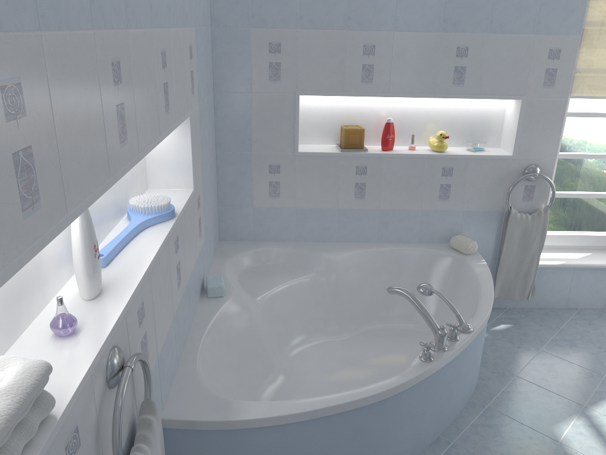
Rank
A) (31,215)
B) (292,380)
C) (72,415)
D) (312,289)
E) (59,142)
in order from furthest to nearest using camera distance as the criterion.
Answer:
(312,289) → (292,380) → (72,415) → (59,142) → (31,215)

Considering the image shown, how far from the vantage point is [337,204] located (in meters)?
3.13

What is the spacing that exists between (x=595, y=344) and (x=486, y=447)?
1.22 meters

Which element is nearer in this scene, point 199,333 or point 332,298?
point 199,333

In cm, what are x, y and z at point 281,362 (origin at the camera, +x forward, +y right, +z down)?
(274, -11, 70)

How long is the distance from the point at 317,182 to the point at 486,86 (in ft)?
3.53

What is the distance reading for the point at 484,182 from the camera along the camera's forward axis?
3.10 metres

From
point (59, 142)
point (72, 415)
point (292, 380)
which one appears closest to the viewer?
point (59, 142)

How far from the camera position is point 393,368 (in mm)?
2749

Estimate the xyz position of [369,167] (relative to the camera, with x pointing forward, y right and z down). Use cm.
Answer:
(306, 39, -35)

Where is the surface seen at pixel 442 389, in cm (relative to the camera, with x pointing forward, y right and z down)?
(221, 59, 68)

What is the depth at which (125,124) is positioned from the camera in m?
1.34

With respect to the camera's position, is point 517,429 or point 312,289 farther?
point 312,289

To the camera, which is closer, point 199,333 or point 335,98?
point 199,333

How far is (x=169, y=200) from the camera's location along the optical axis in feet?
6.40

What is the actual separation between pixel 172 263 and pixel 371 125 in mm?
1709

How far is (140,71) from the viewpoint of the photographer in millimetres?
1466

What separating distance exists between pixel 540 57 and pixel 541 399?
70.5 inches

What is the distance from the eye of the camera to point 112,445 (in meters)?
1.18

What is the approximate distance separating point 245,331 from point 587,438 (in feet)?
5.29

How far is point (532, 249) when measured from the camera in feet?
10.4

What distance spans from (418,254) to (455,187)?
0.45 m

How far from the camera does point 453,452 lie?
224 centimetres
